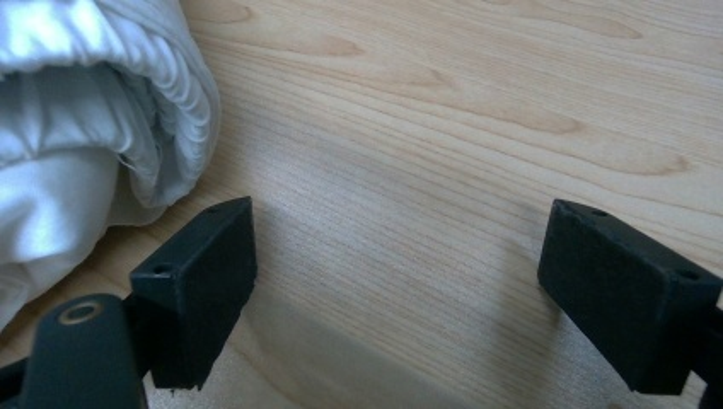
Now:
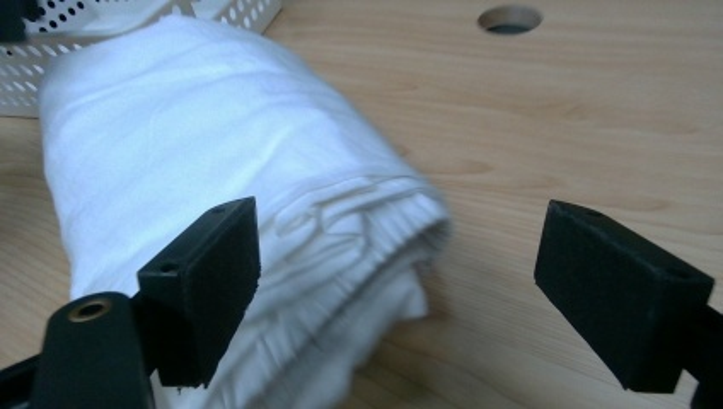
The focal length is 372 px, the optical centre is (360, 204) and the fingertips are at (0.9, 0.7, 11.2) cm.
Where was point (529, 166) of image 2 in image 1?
[415, 55]
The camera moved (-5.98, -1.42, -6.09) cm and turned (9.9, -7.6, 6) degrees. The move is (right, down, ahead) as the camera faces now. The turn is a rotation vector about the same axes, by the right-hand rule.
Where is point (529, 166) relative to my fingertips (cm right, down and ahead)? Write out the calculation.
Match in image 1: (415, 55)
Lens distortion: small
Corrected for the turn = (415, 55) rotated by (-9.9, 7.6, -6) degrees = (450, 115)
Disparity in x = 450 - 529 = -79 px
Pixels from centre = 450 - 360 = 90 px
Depth = (focal length × move right - pixels from centre × move ahead) / disparity = (372 × (-5.98) - 90 × (-6.09)) / (-79) = (-2224.56 - (-548.1)) / (-79) = -1676.46 / (-79) = 21.2 cm
Right of the camera = (x - centre x) × depth / focal length = (529 - 360) × 21.2 / 372 = 9.6 cm
Down from the camera = (y - centre y) × depth / focal length = (166 - 204) × 21.2 / 372 = -2.2 cm
From the fingertips = (right, down, depth) - fingertips = (9.6, -2.2, 21.2) - (0.9, 0.7, 11.2) = (8.7, -2.9, 10.0) cm
Between the fingers? no
